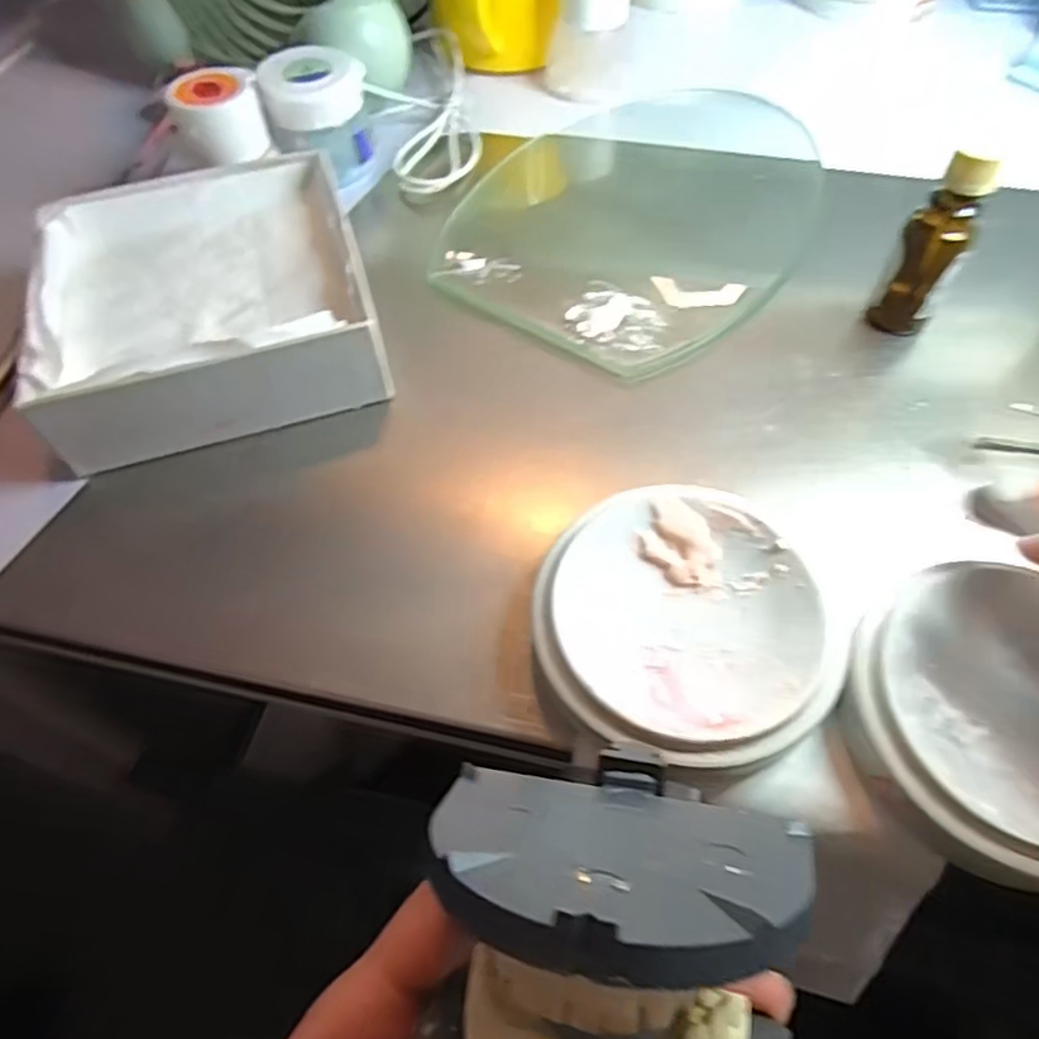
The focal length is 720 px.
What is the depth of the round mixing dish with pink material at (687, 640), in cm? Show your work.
Edge pixels: (530, 628), (843, 628)
Real size ≈ 9.8 cm
Size in the image = 843 − 530 = 313 px
Depth = focal length × real size / size in the image = 720 × 9.8 / 313 = 22.5 cm
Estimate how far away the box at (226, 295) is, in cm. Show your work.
Edge pixels: (14, 400), (376, 309)
Real size ≈ 15.7 cm
Size in the image = √((376 − 14)² + (400 − 309)²) = 373 px
Depth = focal length × real size / size in the image = 720 × 15.7 / 373 = 30.3 cm
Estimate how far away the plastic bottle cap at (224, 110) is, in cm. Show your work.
Edge pixels: (169, 116), (265, 116)
Real size ≈ 4.3 cm
Size in the image = 265 − 169 = 96 px
Depth = focal length × real size / size in the image = 720 × 4.3 / 96 = 32.2 cm
